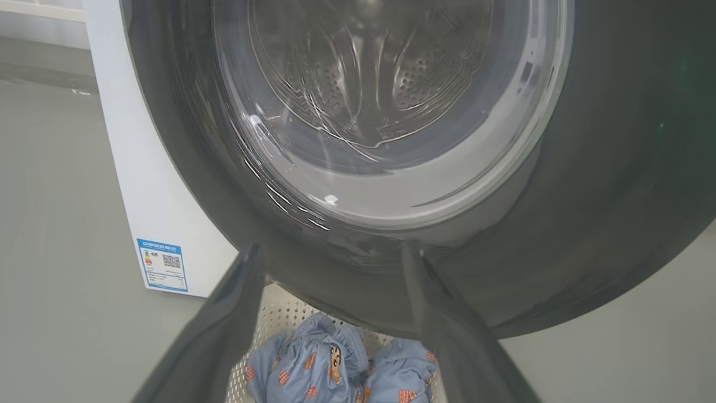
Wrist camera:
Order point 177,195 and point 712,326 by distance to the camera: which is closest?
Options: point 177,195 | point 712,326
point 177,195
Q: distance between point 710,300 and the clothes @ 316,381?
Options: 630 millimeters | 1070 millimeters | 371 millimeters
1070 millimeters
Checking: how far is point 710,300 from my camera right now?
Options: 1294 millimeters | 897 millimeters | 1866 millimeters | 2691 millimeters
897 millimeters
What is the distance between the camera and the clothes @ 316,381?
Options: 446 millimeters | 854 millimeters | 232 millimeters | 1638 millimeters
446 millimeters
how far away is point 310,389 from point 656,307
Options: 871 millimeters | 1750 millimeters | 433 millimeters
871 millimeters
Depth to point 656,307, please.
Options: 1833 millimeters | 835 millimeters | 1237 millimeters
835 millimeters
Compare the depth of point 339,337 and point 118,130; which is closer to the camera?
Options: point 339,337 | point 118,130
point 118,130
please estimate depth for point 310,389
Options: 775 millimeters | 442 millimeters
442 millimeters
